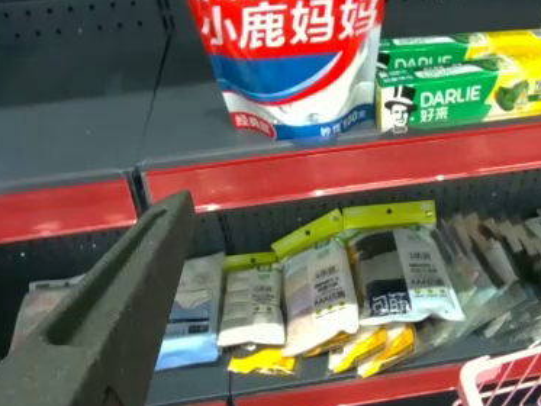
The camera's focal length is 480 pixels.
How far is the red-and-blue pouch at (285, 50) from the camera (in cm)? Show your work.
Real size ≈ 13.3 cm
Edge pixels: (206, 50), (377, 50)
Size in the image = 377 − 206 = 171 px
Depth = focal length × real size / size in the image = 480 × 13.3 / 171 = 37.3 cm
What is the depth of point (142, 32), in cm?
60.8
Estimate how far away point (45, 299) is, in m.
0.770
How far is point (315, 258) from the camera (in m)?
0.779
